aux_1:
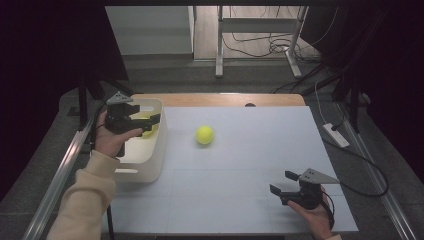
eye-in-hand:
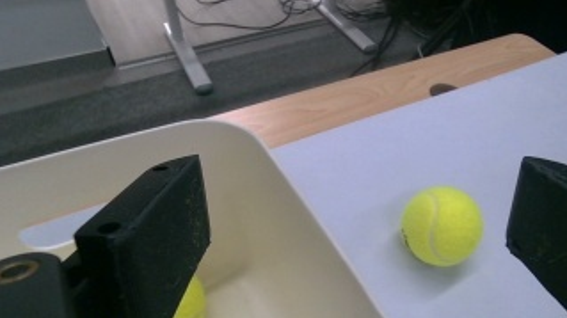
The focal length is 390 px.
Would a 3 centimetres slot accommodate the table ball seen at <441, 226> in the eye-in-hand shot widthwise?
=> Nope.
